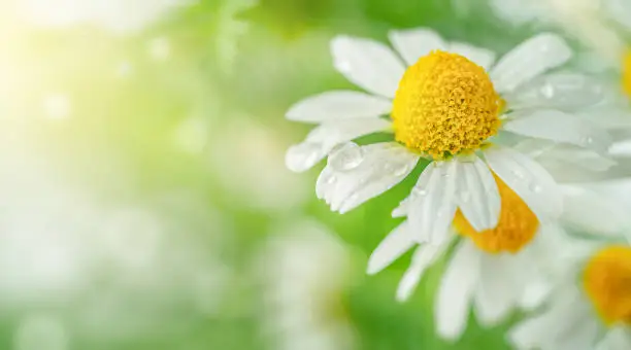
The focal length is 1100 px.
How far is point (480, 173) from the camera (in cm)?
7.9
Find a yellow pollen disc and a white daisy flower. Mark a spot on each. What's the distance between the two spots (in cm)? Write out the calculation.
Yellow pollen disc: at (444, 105), depth: about 8.2 cm
White daisy flower: at (441, 128), depth: about 8.2 cm
Offset in the image plane: about 0.2 cm
Depth offset = 8.2 - 8.2 = 0.0 cm
Distance = sqrt(offset in the image plane^2 + depth offset^2) = sqrt(0.2^2 + 0.0^2) = 0.2 cm
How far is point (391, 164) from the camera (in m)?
0.081
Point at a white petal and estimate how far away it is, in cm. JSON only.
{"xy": [559, 129], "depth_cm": 8.1}
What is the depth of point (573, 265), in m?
0.102
